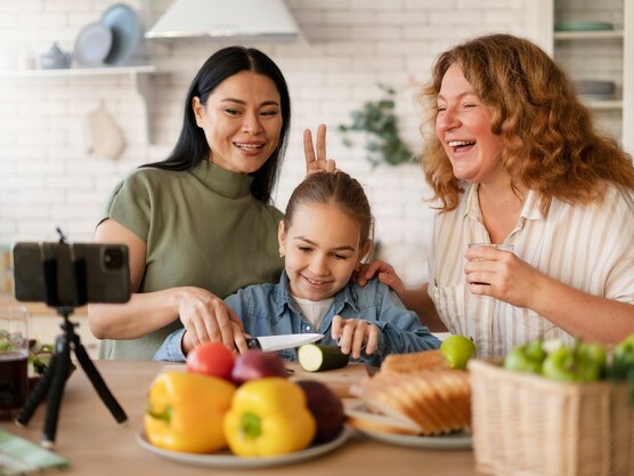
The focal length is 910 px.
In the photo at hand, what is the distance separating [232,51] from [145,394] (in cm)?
116

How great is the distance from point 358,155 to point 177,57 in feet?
3.66

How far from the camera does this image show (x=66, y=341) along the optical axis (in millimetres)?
1542

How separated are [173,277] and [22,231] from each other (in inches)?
112

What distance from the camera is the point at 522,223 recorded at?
2.44 metres

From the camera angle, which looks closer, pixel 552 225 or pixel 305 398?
pixel 305 398

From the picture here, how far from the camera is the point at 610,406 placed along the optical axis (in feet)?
3.92

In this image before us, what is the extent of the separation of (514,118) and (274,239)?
812mm

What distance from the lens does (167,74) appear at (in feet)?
16.2

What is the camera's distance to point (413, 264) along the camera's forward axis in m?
4.87

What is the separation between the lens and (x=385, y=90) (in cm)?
488

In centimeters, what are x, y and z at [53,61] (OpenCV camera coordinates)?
(-137, -92, 473)

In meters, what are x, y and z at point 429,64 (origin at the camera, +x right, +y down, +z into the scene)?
(0.60, -0.93, 4.86)

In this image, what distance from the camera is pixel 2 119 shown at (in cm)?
504

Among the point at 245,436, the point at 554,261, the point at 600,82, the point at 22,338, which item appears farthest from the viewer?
the point at 600,82

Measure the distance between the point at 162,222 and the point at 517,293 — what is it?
40.5 inches

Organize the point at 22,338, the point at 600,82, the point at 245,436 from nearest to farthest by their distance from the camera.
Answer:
the point at 245,436 < the point at 22,338 < the point at 600,82

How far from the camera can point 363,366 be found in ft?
6.90

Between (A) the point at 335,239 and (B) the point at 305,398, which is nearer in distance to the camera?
(B) the point at 305,398

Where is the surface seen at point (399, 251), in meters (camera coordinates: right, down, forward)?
(0.44, 0.07, 4.88)

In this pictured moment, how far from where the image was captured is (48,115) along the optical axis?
5017 mm

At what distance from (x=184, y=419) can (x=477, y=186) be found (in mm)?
1504
